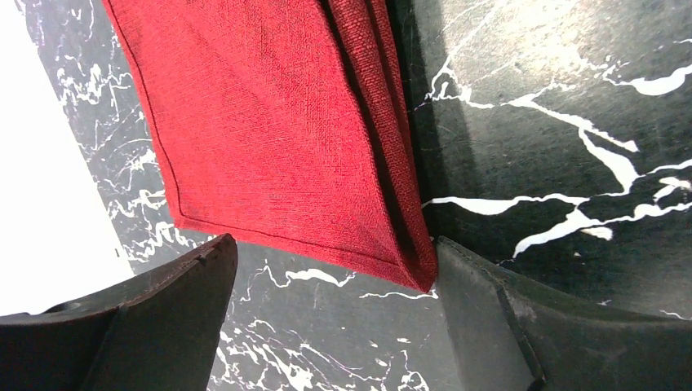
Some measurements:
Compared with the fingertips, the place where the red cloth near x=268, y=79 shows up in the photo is higher.
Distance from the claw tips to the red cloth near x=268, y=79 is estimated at 82 mm.
